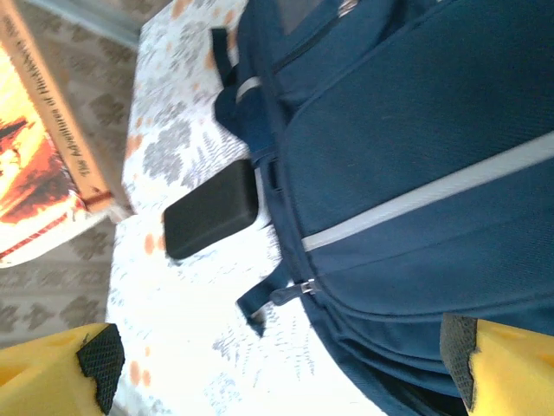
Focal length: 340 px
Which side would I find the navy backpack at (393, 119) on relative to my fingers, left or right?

Easy: right.

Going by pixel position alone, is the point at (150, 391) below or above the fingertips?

The point at (150, 391) appears below the fingertips in the photo.

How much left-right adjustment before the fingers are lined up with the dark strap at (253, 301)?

That's 2.6 centimetres to the left.

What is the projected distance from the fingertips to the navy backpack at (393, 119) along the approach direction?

Approx. 12.5 centimetres.

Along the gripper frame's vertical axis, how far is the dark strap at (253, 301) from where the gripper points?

You'd move 15.1 centimetres down.

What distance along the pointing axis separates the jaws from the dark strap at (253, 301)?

Still 19.2 centimetres.

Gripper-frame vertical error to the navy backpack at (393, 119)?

It's 3.6 centimetres up.

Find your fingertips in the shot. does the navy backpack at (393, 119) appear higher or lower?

The navy backpack at (393, 119) is higher in the shot.

